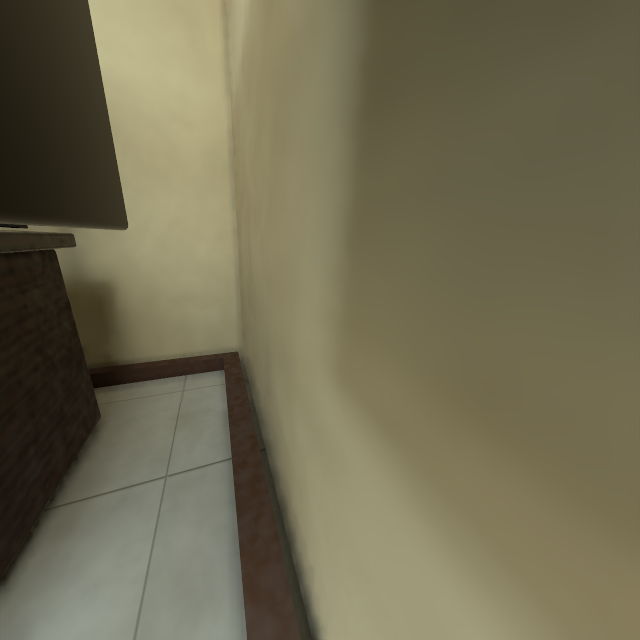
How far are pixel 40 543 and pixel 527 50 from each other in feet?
4.696

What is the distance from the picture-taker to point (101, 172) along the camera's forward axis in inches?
6.35

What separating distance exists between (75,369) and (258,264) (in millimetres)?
943

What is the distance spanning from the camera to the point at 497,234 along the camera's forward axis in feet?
0.465

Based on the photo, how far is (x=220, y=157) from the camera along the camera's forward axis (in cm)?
147.4

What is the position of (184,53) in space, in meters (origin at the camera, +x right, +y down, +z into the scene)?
(-0.720, -1.417, 1.278)

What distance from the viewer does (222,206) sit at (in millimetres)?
1556

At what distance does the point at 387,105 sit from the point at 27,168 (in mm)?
254

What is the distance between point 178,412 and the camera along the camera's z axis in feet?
4.380

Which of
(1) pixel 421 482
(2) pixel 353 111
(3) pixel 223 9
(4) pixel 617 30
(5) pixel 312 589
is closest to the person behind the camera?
(4) pixel 617 30

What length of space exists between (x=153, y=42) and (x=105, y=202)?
1.841 metres

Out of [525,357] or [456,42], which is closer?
[525,357]

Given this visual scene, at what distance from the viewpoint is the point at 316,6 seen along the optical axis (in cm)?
33.1

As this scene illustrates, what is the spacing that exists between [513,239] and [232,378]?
157.5cm

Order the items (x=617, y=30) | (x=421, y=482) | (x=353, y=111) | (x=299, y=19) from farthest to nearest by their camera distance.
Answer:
(x=299, y=19)
(x=353, y=111)
(x=421, y=482)
(x=617, y=30)

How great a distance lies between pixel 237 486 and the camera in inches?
33.61

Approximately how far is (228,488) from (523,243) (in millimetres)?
1176

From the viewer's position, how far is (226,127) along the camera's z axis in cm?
144.1

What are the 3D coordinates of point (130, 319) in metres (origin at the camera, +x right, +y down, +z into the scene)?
(-1.220, -0.003, 1.548)

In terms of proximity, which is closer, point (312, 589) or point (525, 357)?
point (525, 357)

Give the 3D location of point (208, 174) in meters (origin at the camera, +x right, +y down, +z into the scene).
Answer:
(-0.685, -0.893, 1.476)

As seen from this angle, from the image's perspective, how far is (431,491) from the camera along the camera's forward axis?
0.204 meters

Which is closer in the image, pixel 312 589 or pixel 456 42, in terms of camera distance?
pixel 456 42
